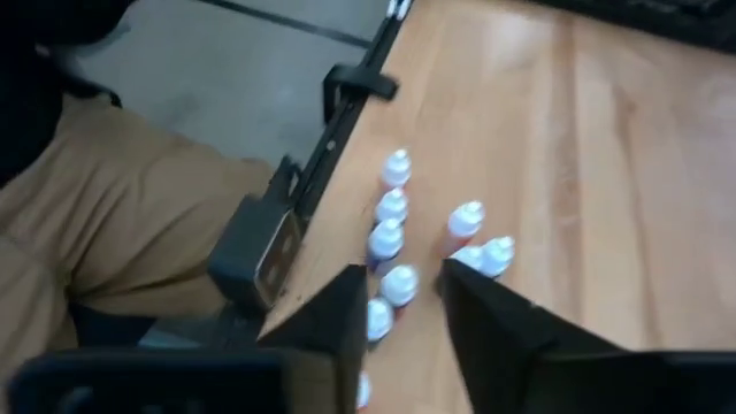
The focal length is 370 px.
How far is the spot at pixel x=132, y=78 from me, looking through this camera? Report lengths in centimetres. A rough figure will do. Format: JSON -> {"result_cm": 142}
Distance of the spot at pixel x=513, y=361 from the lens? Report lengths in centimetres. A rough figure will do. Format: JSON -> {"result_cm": 6}
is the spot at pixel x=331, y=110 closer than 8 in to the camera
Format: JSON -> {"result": false}
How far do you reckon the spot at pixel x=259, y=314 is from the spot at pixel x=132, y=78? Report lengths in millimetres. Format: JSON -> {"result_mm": 1583}
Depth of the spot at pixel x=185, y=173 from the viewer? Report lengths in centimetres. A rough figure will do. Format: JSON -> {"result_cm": 54}
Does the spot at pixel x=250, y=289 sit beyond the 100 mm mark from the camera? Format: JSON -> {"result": true}
